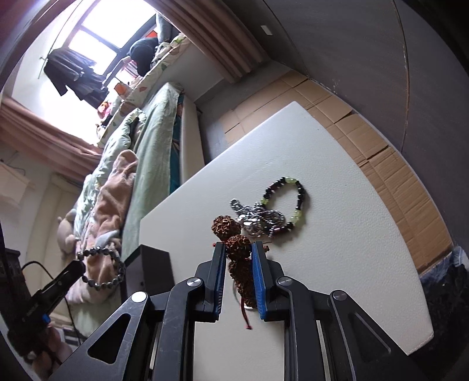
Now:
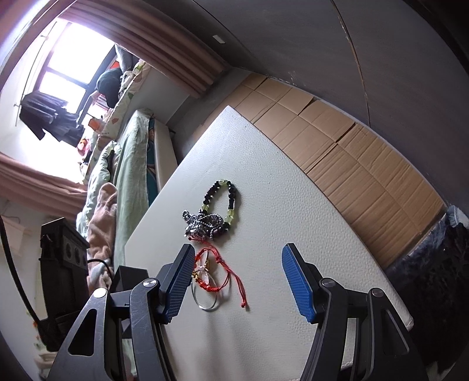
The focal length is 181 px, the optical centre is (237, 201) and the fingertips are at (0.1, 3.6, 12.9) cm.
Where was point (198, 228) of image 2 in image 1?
[256, 222]
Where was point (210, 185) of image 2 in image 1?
[272, 179]
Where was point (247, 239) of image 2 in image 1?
[313, 244]
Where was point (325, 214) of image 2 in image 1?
[392, 235]
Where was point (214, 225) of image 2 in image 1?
[275, 223]
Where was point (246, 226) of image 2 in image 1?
[314, 230]
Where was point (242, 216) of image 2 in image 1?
[310, 220]
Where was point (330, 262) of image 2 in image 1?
[389, 277]
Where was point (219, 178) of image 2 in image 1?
[285, 174]
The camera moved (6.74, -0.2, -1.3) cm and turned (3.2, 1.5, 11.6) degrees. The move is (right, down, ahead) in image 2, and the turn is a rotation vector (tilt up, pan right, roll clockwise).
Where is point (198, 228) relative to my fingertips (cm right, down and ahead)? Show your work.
In image 1: (256, 222)
Lens distortion: small
With the camera's turn undone = (256, 222) rotated by (-3.2, -1.5, -11.6) degrees = (256, 228)
Parallax in x = 256 − 198 = 58 px
Pixels from centre = 256 − 237 = 19 px
Depth = (focal length × move right − pixels from centre × move ahead) ÷ parallax = (181 × 6.74 − 19 × (-1.3)) ÷ 58 = (1219.94 − (-24.7)) ÷ 58 = 1244.64 ÷ 58 = 21.5 cm
Right of the camera = (x − centre x) × depth ÷ focal length = (198 − 237) × 21.5 ÷ 181 = -4.6 cm
Down from the camera = (y − centre y) × depth ÷ focal length = (228 − 201) × 21.5 ÷ 181 = 3.2 cm
Offset = (right, down, depth) − fingertips = (-4.6, 3.2, 21.5) − (0.1, 3.6, 12.9) = (-4.7, -0.4, 8.6) cm
If I closed now, would that point be between the fingertips? no
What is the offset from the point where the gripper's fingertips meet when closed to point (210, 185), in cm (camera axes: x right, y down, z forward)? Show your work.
In image 1: (272, 179)
Lens distortion: small
With the camera's turn undone = (272, 179) rotated by (-3.2, -1.5, -11.6) degrees = (263, 183)
Parallax in x = 263 − 210 = 53 px
Pixels from centre = 263 − 237 = 26 px
Depth = (focal length × move right − pixels from centre × move ahead) ÷ parallax = (181 × 6.74 − 26 × (-1.3)) ÷ 53 = (1219.94 − (-33.8)) ÷ 53 = 1253.74 ÷ 53 = 23.7 cm
Right of the camera = (x − centre x) × depth ÷ focal length = (210 − 237) × 23.7 ÷ 181 = -3.5 cm
Down from the camera = (y − centre y) × depth ÷ focal length = (185 − 201) × 23.7 ÷ 181 = -2.1 cm
Offset = (right, down, depth) − fingertips = (-3.5, -2.1, 23.7) − (0.1, 3.6, 12.9) = (-3.6, -5.7, 10.8) cm
If I closed now, would that point be between the fingertips? no
